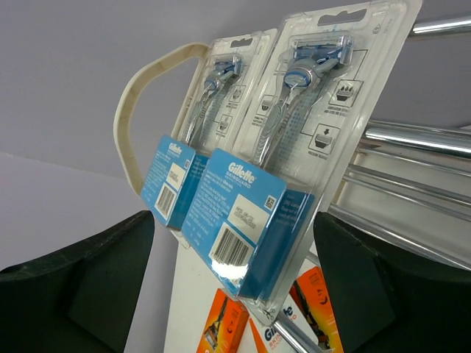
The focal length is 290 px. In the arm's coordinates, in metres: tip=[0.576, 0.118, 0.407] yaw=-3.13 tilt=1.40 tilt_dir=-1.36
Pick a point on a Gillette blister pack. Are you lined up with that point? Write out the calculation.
Gillette blister pack: pixel (280, 169)
Spot straight below the gripper: (258, 219)
Error right in the picture ≈ 0.006 m
Error up in the picture ≈ 0.033 m
Picture right, in the arm's axes = (cos(yaw), sin(yaw)) = (cos(-3.13), sin(-3.13)) = (-1.000, -0.012)
Picture up, in the arm's axes = (-sin(yaw), cos(yaw)) = (0.012, -1.000)
Move = error right * picture right + error up * picture up = 0.006 * (-1.000, -0.012) + 0.033 * (0.012, -1.000) = (-0.006, -0.033) m
Target = tip + move = (0.576, 0.118) + (-0.006, -0.033) = (0.570, 0.085) m
Length of the move = sqrt((-0.006)^2 + (-0.033)^2) = 0.034 m
Lined up (within 0.02 m)? 0.034 >= 0.02, so no
